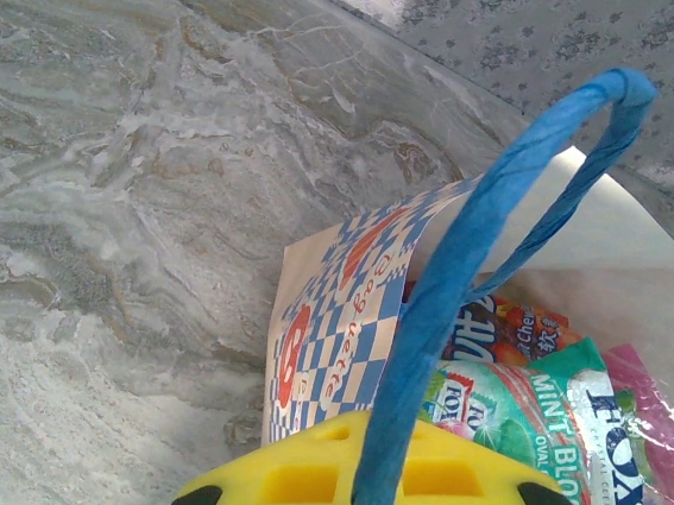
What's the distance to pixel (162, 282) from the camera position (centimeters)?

36.0 centimeters

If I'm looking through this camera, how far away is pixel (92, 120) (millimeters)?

369 millimeters

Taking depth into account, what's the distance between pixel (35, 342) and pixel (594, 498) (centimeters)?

34.1 centimeters

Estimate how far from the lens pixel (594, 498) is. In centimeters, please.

20.1 centimeters

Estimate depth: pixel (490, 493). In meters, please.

0.059 meters

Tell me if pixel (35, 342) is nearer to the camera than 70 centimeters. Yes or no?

yes

